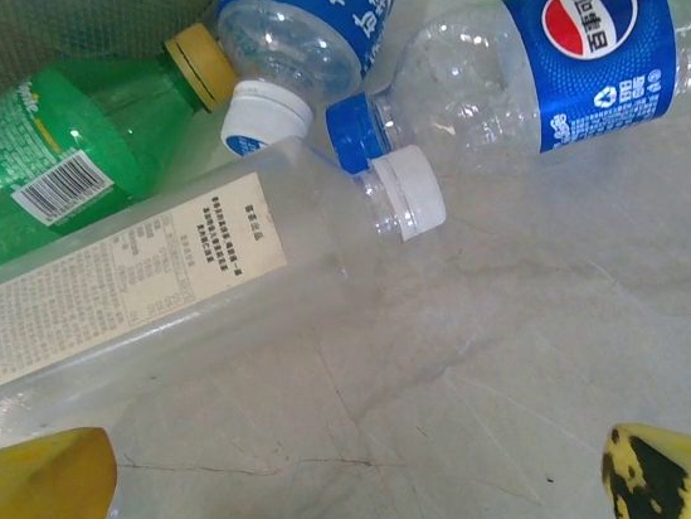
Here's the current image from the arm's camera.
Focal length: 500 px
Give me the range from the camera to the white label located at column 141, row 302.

Around 0.153 m.

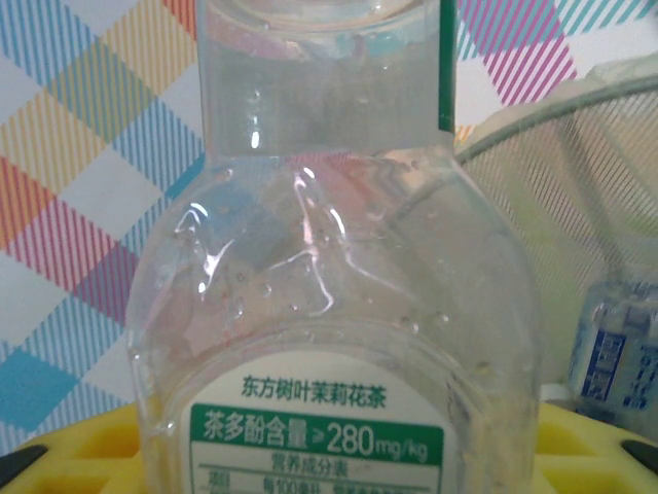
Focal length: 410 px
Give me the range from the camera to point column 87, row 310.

Around 0.524 m.

